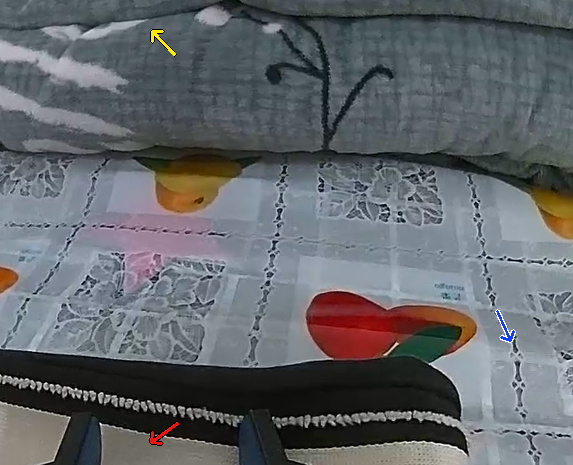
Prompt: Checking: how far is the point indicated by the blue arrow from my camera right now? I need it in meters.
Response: 0.219 metres.

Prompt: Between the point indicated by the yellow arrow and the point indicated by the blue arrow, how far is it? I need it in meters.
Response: 0.254 metres.

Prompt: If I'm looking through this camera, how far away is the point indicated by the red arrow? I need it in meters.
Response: 0.116 metres.

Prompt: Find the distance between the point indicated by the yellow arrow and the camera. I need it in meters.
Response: 0.272 metres.

